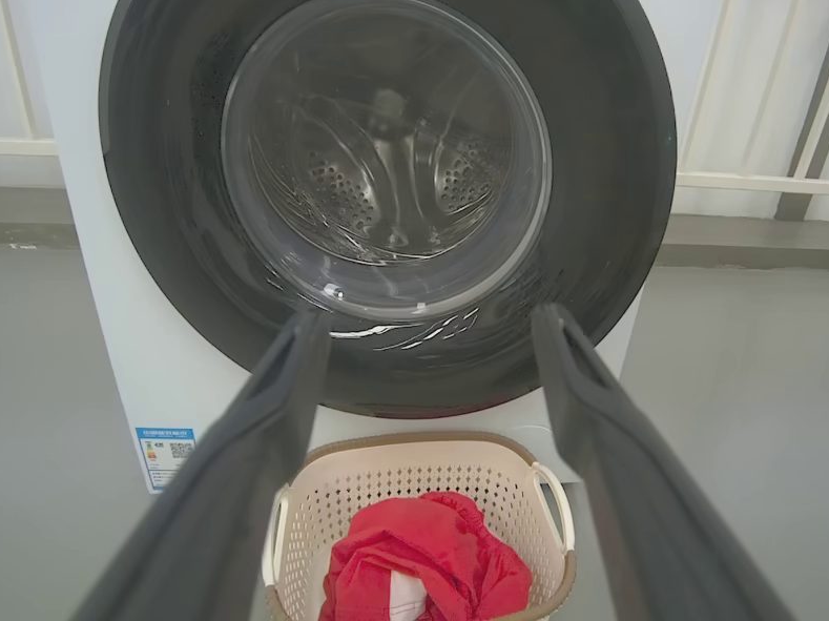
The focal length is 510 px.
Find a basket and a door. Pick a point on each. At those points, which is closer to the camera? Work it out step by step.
Basket: at (407, 474), depth ≈ 64.8 cm
Door: at (606, 128), depth ≈ 45.1 cm
Depths: 45.1 < 64.8
Closer to the camera: door
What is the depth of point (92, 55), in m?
0.44
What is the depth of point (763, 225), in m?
1.72
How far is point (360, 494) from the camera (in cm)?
64.1
